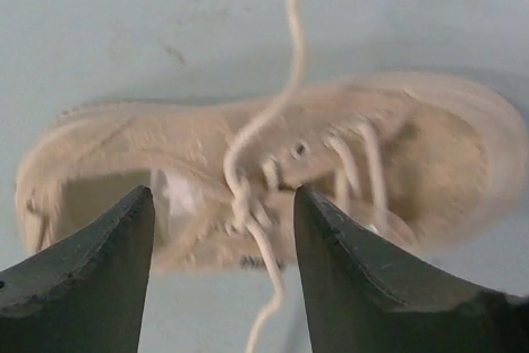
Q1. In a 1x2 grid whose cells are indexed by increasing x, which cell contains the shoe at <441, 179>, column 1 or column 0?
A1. column 1

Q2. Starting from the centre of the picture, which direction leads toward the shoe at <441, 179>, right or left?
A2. right

